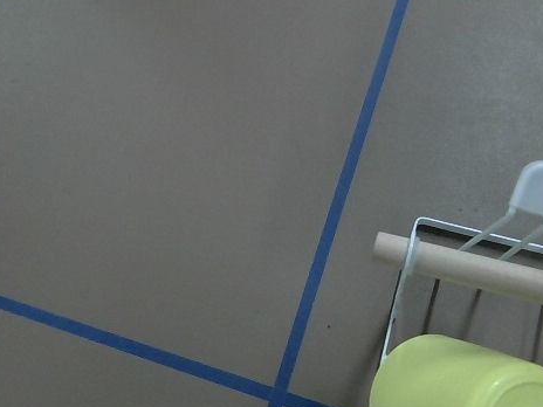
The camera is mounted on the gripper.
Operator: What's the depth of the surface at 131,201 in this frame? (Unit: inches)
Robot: roughly 17.7 inches
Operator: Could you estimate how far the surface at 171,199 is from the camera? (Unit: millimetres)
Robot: roughly 444 millimetres
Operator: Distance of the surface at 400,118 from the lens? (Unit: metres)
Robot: roughly 0.427 metres
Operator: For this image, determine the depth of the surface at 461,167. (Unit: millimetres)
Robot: roughly 404 millimetres
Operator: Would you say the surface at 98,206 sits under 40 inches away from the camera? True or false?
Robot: true
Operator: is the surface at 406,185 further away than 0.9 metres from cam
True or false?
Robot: false
